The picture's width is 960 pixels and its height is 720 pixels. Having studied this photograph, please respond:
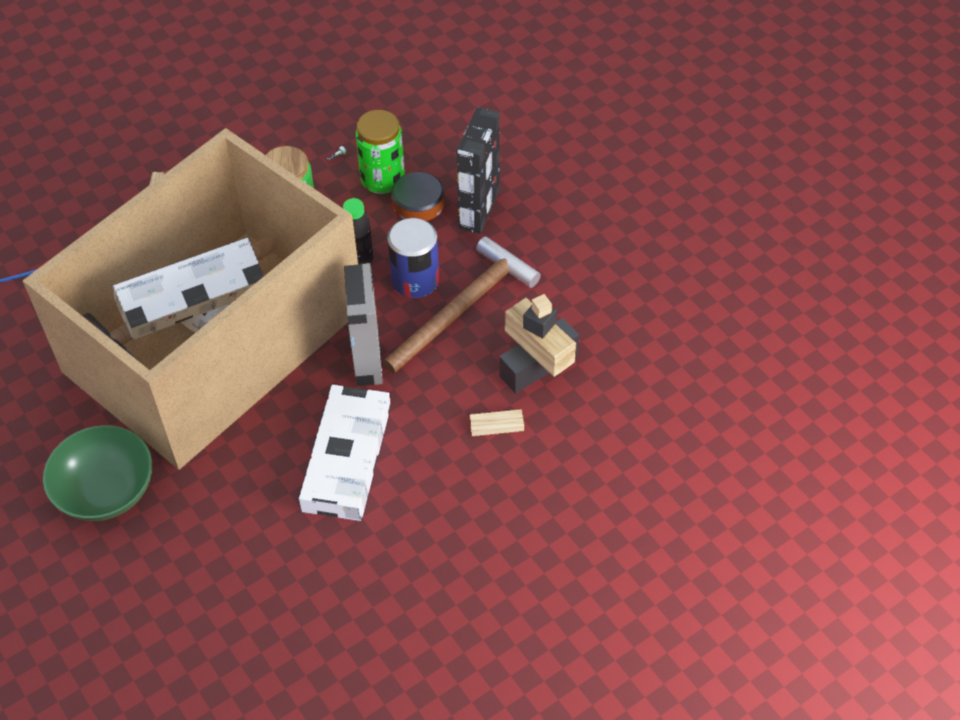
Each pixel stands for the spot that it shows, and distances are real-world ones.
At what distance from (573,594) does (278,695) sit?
411mm

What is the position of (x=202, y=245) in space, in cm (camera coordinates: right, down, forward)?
(-43.0, -17.7, 223.7)

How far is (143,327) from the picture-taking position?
204.3cm

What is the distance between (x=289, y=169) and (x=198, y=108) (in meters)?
0.338

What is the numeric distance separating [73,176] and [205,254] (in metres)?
0.453

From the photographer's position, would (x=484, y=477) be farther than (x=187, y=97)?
No

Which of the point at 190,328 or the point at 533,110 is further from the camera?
the point at 533,110

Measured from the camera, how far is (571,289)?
224.3 cm

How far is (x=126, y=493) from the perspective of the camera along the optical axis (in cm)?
203.4

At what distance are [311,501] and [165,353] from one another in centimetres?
36.7

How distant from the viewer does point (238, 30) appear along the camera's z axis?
8.492 ft

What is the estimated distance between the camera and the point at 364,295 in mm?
2020

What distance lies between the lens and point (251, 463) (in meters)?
2.066

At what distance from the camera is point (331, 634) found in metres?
1.912

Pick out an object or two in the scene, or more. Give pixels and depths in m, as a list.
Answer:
- can (413,257): 2.150 m

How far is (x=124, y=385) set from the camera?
197.0 centimetres

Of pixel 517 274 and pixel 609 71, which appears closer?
pixel 517 274

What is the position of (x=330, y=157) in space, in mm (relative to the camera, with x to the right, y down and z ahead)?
(-248, -336, 2395)
